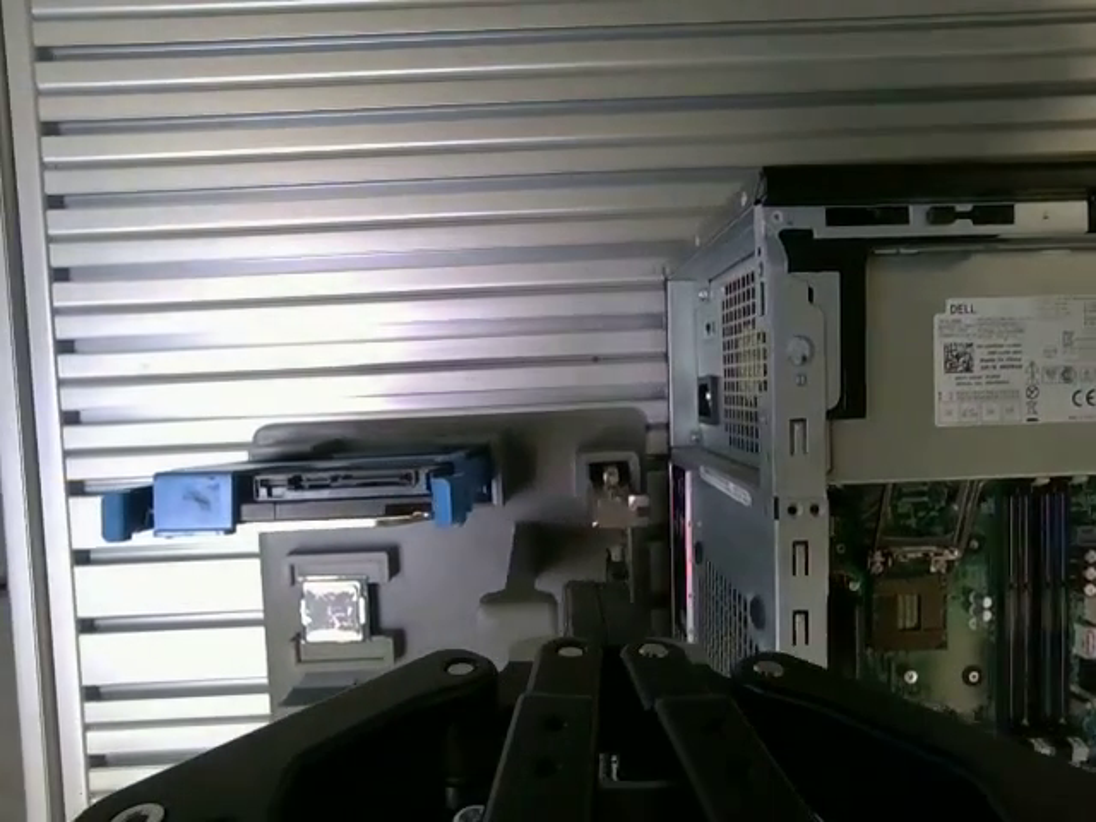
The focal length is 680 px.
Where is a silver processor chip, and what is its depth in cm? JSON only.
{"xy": [333, 603], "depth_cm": 36.3}
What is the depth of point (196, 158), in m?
0.369
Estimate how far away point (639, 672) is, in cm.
11.0
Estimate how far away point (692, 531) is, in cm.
32.1
